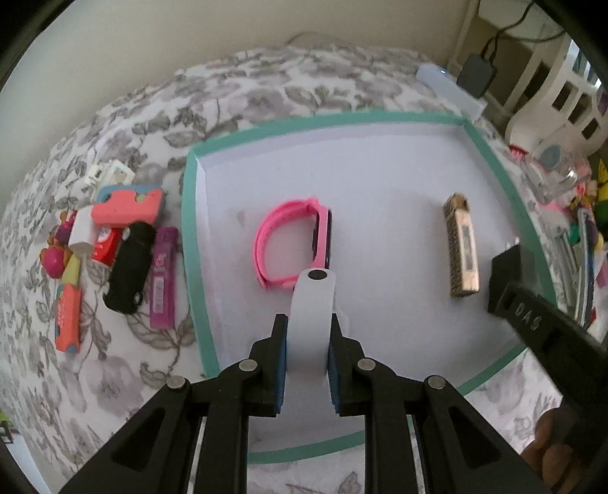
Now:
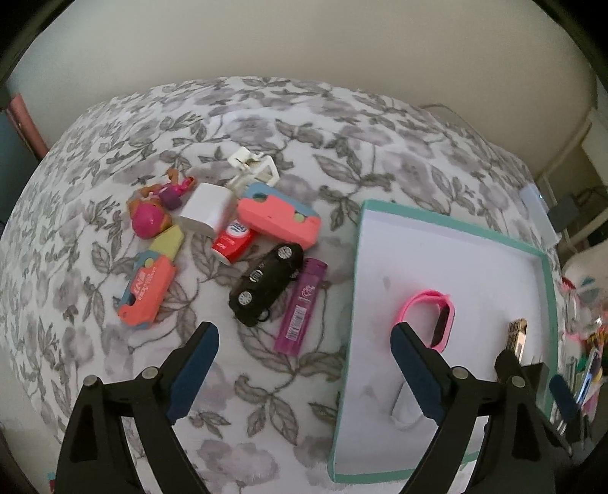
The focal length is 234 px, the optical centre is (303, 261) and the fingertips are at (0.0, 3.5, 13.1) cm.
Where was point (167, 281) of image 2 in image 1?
[76, 303]
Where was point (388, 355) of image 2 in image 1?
[262, 298]
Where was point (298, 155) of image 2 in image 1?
[151, 145]
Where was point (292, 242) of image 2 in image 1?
[137, 221]
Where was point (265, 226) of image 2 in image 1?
[114, 219]
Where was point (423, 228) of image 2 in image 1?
[277, 146]
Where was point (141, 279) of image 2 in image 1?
[59, 310]
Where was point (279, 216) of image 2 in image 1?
[122, 205]
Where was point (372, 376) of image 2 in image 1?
[252, 327]
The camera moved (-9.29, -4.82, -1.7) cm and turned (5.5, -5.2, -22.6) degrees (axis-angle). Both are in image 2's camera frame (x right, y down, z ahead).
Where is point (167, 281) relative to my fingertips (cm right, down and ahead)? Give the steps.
In image 1: (76, 303)
Lens distortion: too large to triangulate
Depth: about 17.9 cm
Right of the camera: about -11.8 cm
Down from the camera: about 1.8 cm
From the fingertips = (right, down, depth) - fingertips = (-11.8, 1.8, 17.9) - (0.0, 3.5, 13.1) = (-11.8, -1.7, 4.8) cm
Would closing now pinch that exact spot? no
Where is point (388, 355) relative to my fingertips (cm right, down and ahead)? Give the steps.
In image 1: (262, 298)
Lens distortion: too large to triangulate
Depth: about 17.2 cm
Right of the camera: about 7.0 cm
Down from the camera: about 7.8 cm
From the fingertips = (right, down, depth) - fingertips = (7.0, 7.8, 17.2) - (0.0, 3.5, 13.1) = (7.0, 4.3, 4.1) cm
Would closing now pinch that exact spot? no
